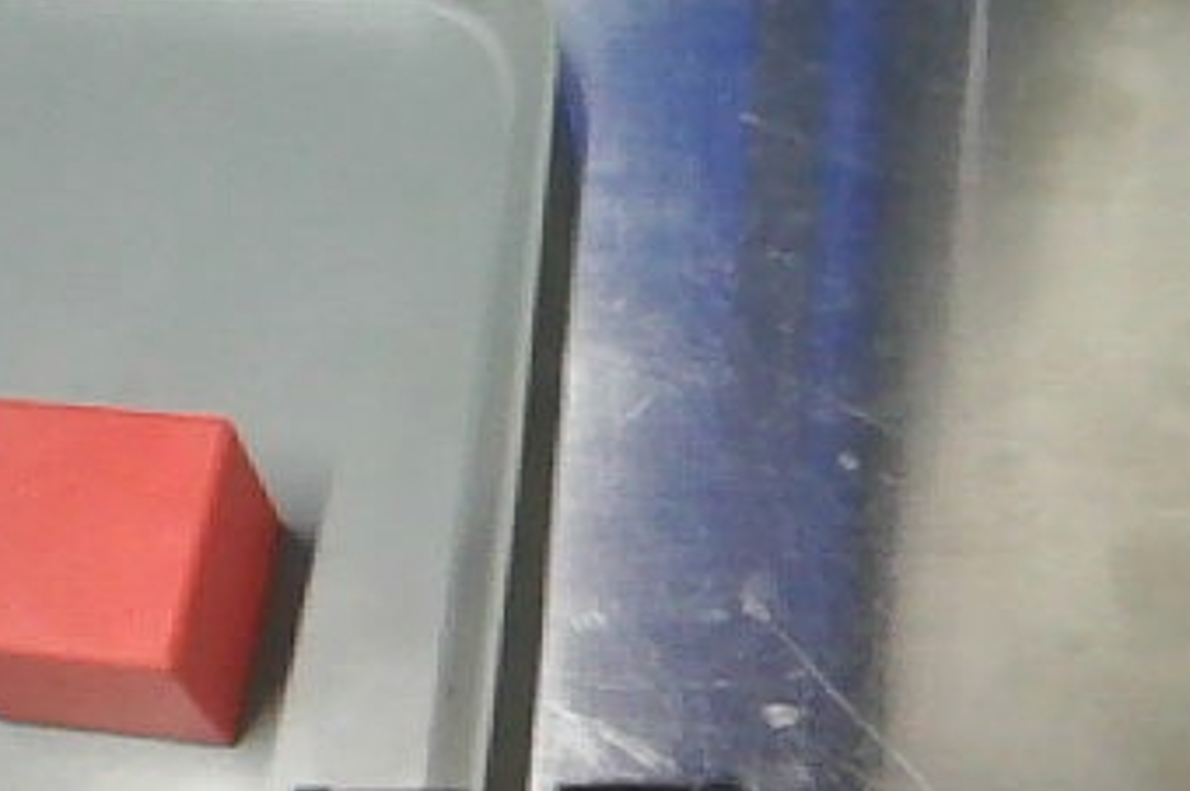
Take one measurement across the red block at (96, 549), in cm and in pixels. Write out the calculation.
Actual size ≈ 4.4 cm
Edge pixels: (78, 724), (112, 411)
Size in the image = √((112 - 78)² + (724 - 411)²) = 315 px
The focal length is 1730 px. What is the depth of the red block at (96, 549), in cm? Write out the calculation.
Depth = focal length × actual size / size in the image = 1730 × 4.4 / 315 = 24.2 cm
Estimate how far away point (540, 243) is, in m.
0.27
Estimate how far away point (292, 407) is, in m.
0.27
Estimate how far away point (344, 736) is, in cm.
24.7
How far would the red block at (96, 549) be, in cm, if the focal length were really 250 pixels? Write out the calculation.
Depth = focal length × actual size / size in the image = 250 × 4.4 / 315 = 3.5 cm
